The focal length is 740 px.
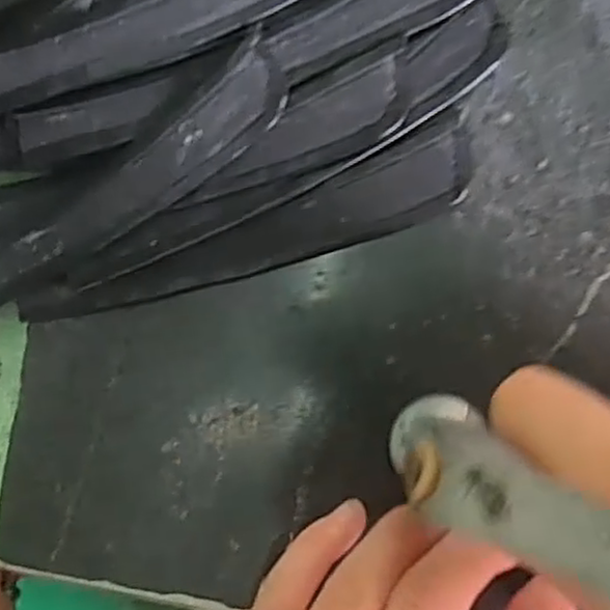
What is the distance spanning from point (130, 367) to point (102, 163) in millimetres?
69

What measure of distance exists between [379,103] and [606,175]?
7.6cm

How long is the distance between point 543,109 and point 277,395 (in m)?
0.126

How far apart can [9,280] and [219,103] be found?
0.304 feet

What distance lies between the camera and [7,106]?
244 mm

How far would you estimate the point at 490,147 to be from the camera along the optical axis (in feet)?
0.819

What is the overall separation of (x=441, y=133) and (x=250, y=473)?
128mm

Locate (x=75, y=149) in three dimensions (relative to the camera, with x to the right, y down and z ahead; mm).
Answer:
(-78, -52, 245)

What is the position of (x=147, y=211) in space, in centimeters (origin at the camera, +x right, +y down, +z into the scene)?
(-5.2, -3.1, 24.3)

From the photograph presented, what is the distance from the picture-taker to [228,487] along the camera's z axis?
0.803ft

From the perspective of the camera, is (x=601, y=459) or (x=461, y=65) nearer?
(x=601, y=459)

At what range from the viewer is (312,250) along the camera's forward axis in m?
0.247

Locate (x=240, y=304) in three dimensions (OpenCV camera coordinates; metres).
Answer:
(-0.022, 0.000, 0.247)

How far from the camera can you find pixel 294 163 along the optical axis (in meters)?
0.244

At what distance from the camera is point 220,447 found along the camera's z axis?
0.805ft

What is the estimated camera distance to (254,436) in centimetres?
24.6

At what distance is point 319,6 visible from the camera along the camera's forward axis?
24.6 centimetres

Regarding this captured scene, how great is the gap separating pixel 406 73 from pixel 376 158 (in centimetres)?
2.8

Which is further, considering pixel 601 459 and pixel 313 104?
pixel 313 104

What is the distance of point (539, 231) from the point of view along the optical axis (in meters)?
0.248

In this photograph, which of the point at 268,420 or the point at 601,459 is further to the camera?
the point at 268,420
